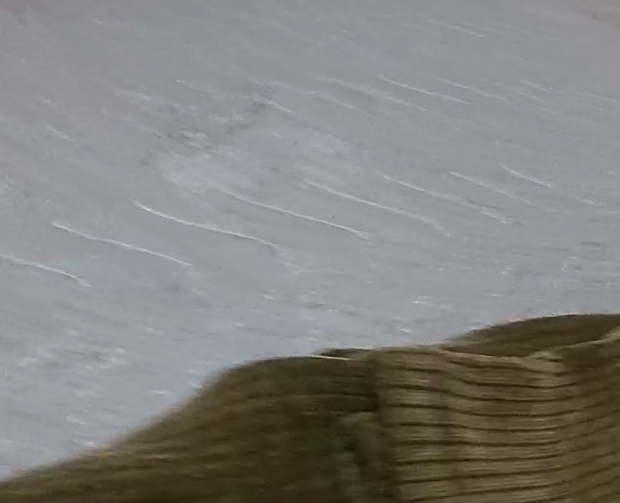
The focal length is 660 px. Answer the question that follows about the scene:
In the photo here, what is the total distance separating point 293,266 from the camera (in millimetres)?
346

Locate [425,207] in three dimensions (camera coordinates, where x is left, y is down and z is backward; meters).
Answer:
(-0.071, -0.028, -0.409)

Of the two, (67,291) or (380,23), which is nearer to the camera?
(67,291)

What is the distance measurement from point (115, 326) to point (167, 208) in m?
0.092

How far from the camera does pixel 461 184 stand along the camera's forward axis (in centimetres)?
43.6

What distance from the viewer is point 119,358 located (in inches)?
11.22

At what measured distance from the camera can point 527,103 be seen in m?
0.560

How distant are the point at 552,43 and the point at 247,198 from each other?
504 millimetres

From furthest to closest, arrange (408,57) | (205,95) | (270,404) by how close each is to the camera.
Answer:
1. (408,57)
2. (205,95)
3. (270,404)

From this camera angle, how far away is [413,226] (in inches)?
15.36

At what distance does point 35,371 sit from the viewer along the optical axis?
0.272 meters

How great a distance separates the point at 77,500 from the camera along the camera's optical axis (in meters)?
0.189

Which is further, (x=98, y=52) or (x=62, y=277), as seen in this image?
(x=98, y=52)

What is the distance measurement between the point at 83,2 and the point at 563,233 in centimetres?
47.9

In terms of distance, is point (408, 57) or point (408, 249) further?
point (408, 57)

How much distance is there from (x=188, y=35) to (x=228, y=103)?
0.416ft

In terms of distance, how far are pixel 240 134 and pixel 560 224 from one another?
218 mm

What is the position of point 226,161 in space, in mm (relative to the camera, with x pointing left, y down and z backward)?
(51, -56, -411)

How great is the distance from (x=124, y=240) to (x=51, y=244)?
1.54 inches

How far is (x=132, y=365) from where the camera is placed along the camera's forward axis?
283 mm

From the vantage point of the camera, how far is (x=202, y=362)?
0.951 feet

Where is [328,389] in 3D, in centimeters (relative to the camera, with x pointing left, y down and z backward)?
(-0.6, 4.7, -22.4)

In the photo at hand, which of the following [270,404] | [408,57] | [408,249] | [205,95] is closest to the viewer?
[270,404]
